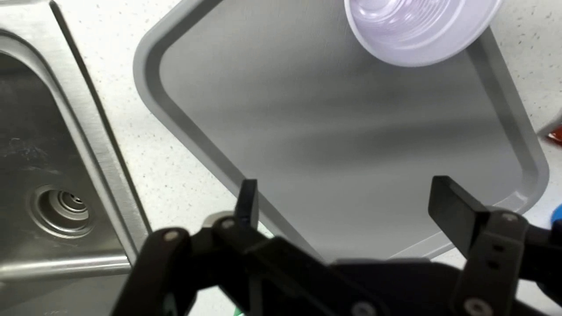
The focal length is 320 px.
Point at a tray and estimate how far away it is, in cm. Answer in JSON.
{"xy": [295, 114], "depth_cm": 34.1}
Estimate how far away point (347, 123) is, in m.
0.346
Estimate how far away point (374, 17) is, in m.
0.294
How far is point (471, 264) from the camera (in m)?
0.084
